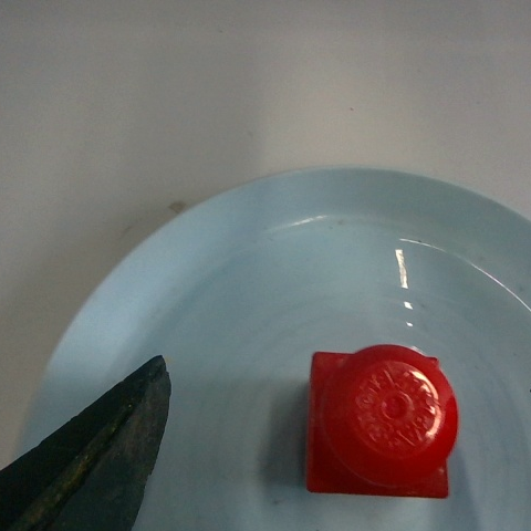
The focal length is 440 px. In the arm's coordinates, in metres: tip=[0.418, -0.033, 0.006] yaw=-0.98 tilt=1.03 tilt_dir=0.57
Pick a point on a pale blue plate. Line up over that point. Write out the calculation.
Pale blue plate: pixel (230, 288)
Going straight down, the gripper lands at: (354, 373)
Gap right in the image: about -0.038 m
Gap up in the image: about 0.039 m
Image right, in the arm's axes = (cos(yaw), sin(yaw)) = (cos(-0.98), sin(-0.98)) = (0.557, -0.830)
Image up, in the arm's axes = (-sin(yaw), cos(yaw)) = (0.830, 0.557)
Move = gap right * image right + gap up * image up = -0.038 * (0.557, -0.830) + 0.039 * (0.830, 0.557) = (0.011, 0.053) m
Target = tip + move = (0.418, -0.033) + (0.011, 0.053) = (0.429, 0.020) m
Distance to move = sqrt(0.011^2 + 0.053^2) = 0.054 m
Lined up before the move (within 0.02 m)? 0.054 >= 0.02, so no
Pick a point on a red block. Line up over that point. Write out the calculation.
Red block: pixel (384, 420)
Going straight down, the gripper lands at: (354, 373)
Gap right in the image: about 0.003 m
Gap up in the image: about -0.013 m
Image right, in the arm's axes = (cos(yaw), sin(yaw)) = (cos(-0.98), sin(-0.98)) = (0.557, -0.830)
Image up, in the arm's axes = (-sin(yaw), cos(yaw)) = (0.830, 0.557)
Move = gap right * image right + gap up * image up = 0.003 * (0.557, -0.830) + (-0.013) * (0.830, 0.557) = (-0.009, -0.010) m
Target = tip + move = (0.418, -0.033) + (-0.009, -0.010) = (0.409, -0.043) m
Distance to move = sqrt((-0.009)^2 + (-0.010)^2) = 0.013 m
Lined up before the move (within 0.02 m)? 0.013 < 0.02, so yes
